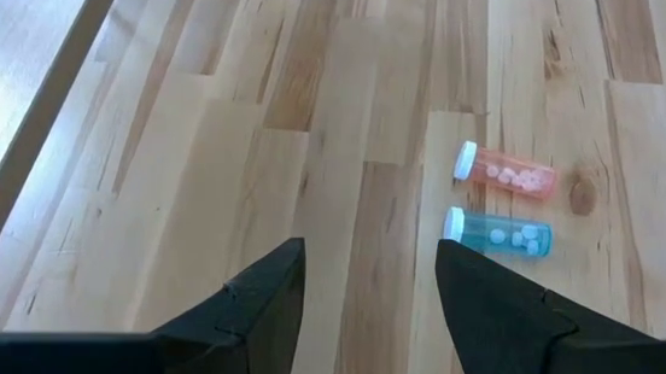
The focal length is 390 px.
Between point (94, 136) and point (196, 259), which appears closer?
point (196, 259)

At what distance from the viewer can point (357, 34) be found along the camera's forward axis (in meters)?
0.331

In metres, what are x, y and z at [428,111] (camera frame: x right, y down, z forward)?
(0.073, -0.058, 0.297)

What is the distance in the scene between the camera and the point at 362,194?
10.87 inches

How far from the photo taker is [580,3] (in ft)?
1.066

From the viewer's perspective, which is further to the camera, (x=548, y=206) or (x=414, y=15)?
(x=414, y=15)

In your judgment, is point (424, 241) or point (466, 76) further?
point (466, 76)

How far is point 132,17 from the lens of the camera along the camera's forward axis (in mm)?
361

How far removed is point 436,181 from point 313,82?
0.127 metres

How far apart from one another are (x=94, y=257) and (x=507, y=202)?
0.949 ft

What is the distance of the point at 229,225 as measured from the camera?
0.907ft

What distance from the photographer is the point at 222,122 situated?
1.014 ft

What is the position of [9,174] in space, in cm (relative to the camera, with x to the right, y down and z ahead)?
(-11.5, -0.4, 14.1)

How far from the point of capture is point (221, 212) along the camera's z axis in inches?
11.03

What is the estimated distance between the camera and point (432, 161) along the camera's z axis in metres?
0.281

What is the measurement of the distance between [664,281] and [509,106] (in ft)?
0.498

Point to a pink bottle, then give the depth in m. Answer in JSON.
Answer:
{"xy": [512, 176], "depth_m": 0.265}

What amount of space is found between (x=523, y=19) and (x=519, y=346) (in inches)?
13.06
